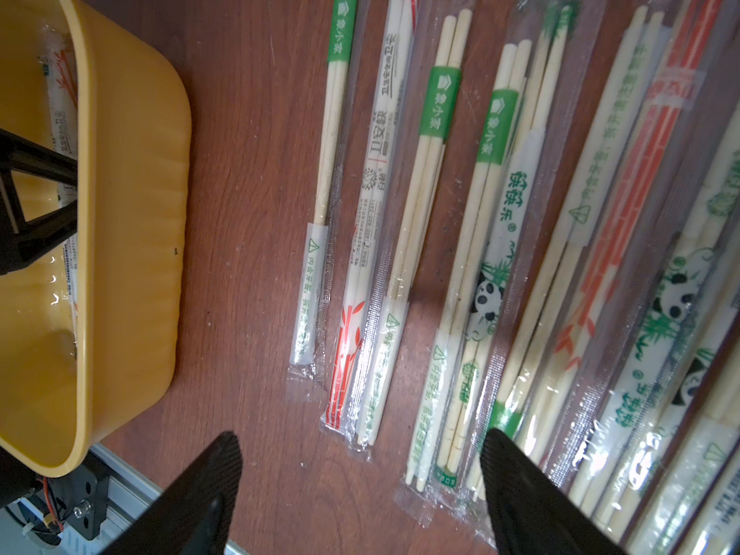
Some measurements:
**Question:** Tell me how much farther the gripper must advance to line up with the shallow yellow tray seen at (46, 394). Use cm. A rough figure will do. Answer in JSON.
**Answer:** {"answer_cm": 10}

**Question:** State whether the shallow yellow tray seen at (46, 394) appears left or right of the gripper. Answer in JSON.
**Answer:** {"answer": "left"}

